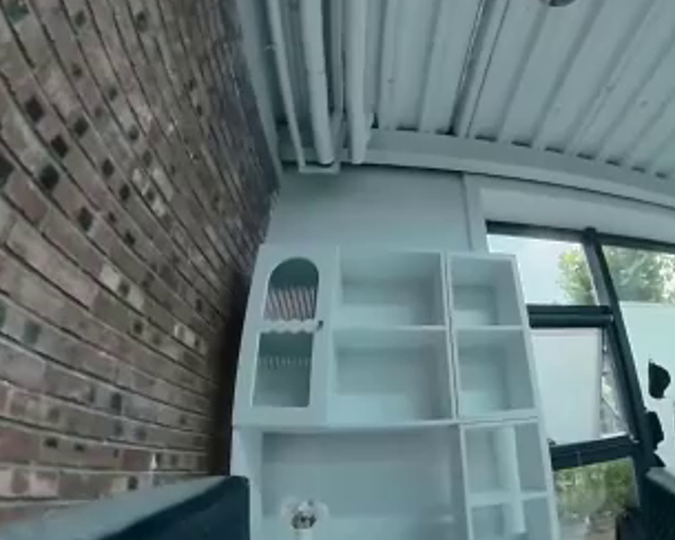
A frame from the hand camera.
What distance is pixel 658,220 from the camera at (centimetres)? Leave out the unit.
169.4
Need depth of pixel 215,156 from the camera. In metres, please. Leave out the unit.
1.186
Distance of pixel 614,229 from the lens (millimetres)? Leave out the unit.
1881
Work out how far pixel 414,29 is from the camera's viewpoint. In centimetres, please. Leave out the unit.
144.0
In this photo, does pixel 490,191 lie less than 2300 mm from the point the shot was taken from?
Yes
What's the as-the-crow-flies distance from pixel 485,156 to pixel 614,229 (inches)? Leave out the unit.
46.6
